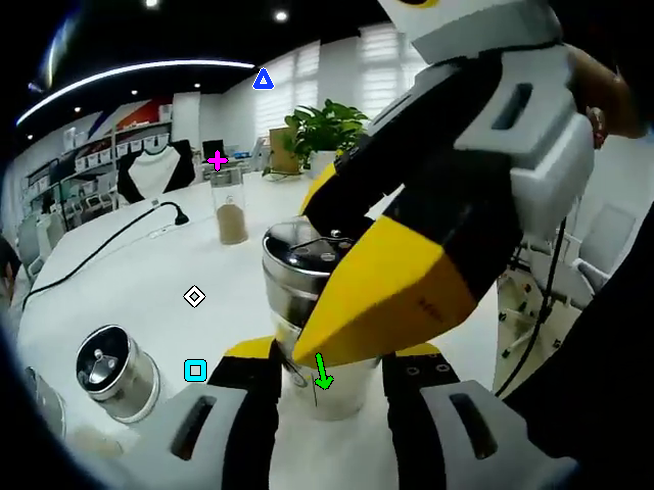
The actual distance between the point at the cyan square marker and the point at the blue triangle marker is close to 469.3 centimetres.
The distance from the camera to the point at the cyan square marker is 12.5 centimetres.
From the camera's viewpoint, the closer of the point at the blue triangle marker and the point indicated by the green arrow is the point indicated by the green arrow.
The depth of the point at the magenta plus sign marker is 261.4 centimetres.
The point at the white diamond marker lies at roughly 20.6 centimetres from the camera.
